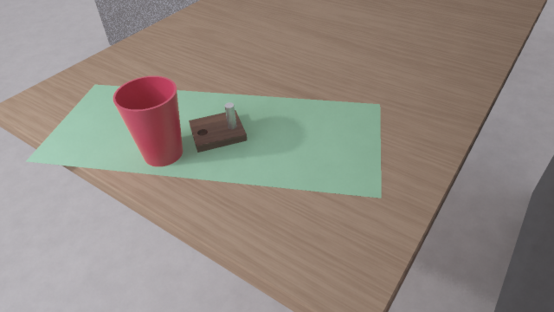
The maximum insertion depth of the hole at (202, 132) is 0.3 inches.
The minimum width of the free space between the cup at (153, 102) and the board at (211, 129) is 0.7 inches.
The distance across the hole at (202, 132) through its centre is 0.6 inches.
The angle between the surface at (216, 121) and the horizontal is 0 deg.
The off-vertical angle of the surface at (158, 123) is 7 deg.
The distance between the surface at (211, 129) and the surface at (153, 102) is 3.7 inches.
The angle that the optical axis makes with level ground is 43 deg.
